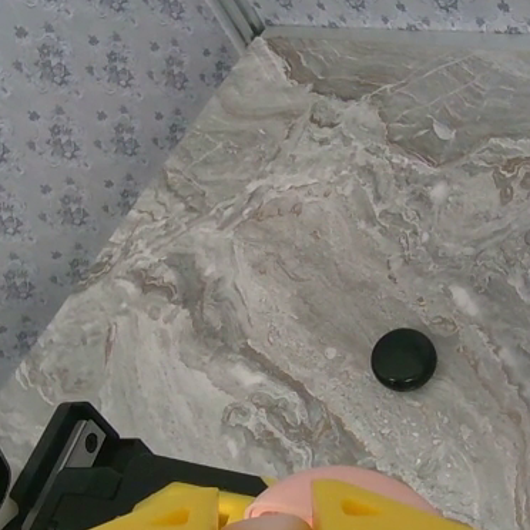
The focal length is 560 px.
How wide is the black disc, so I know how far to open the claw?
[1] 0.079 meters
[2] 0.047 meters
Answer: 2
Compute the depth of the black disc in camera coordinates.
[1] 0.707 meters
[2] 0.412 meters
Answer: 2
